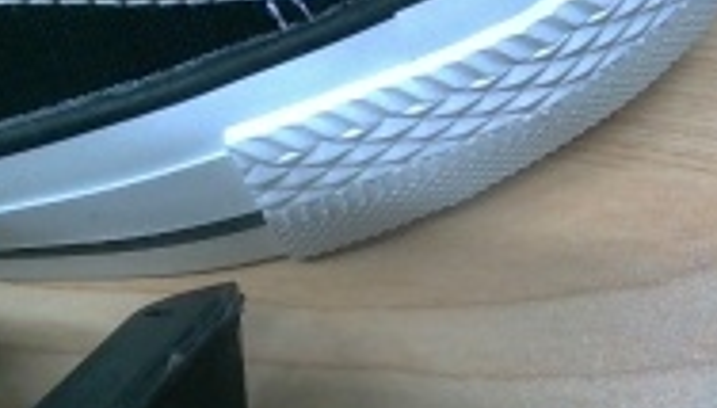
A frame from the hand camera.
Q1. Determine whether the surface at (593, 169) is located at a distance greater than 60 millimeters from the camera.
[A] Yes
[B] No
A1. A

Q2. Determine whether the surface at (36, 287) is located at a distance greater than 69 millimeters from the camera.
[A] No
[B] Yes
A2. B

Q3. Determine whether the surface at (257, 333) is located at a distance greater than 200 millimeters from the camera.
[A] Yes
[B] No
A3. B

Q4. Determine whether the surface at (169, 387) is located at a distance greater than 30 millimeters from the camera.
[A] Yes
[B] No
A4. A

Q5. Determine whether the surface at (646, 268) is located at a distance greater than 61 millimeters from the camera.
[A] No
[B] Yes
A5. B

